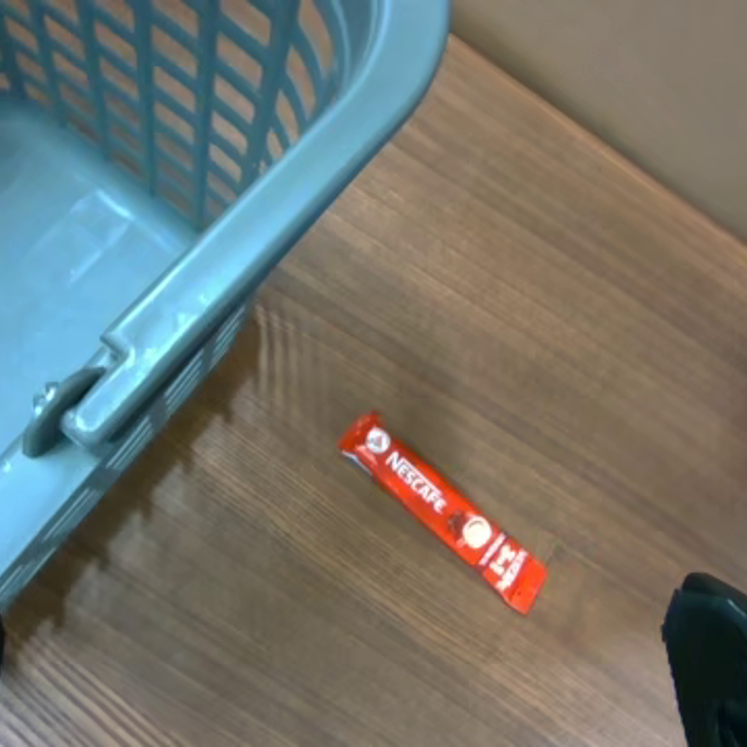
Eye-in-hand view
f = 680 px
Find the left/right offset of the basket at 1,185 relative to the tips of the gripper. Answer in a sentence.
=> In the left-right direction, the basket at 1,185 is displaced from the claw by 20.3 cm to the left.
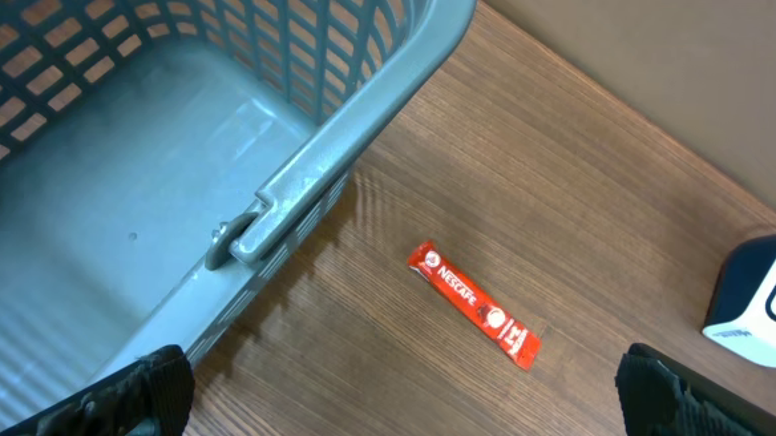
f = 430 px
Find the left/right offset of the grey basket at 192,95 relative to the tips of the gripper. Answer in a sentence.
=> In the left-right direction, the grey basket at 192,95 is displaced from the claw by 20.4 cm to the left.
